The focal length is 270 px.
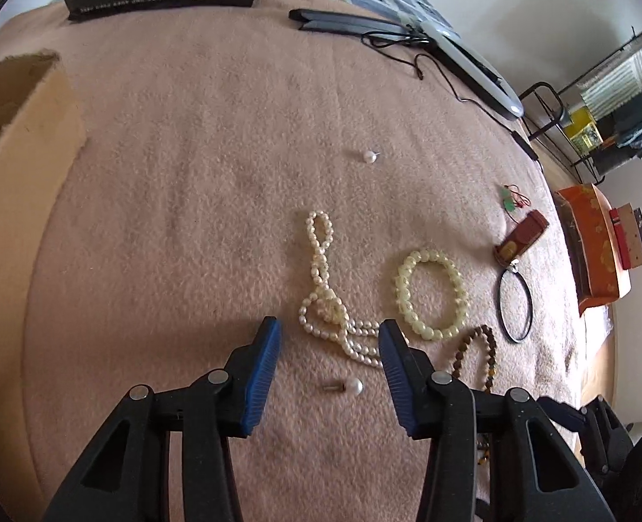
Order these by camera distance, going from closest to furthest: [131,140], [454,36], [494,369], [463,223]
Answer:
1. [131,140]
2. [494,369]
3. [463,223]
4. [454,36]

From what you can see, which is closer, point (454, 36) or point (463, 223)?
point (463, 223)

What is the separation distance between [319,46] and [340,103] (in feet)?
0.29

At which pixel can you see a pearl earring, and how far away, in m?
[348, 387], 0.125 m

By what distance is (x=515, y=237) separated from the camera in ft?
0.57

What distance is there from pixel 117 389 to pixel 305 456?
94 millimetres

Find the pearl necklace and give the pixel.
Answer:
(324, 299)

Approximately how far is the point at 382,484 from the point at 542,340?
8.81 inches

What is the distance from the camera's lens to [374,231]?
0.524 feet

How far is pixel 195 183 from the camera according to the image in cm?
12.7

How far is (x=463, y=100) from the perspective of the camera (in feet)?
0.92

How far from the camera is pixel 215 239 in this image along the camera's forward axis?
125 mm

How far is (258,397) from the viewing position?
8.0cm

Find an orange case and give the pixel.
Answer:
(592, 238)

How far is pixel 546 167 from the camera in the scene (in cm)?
127.4

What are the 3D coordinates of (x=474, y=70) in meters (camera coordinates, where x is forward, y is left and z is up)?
(0.283, -0.226, 0.281)

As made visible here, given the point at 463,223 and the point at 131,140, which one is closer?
the point at 131,140

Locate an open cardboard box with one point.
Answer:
(21, 122)

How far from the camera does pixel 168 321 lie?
0.11 meters

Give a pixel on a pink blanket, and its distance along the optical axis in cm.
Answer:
[185,206], 12.2 cm

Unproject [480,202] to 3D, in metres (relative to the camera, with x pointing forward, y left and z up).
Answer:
(0.216, -0.146, 0.053)

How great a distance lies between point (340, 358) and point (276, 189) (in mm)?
95
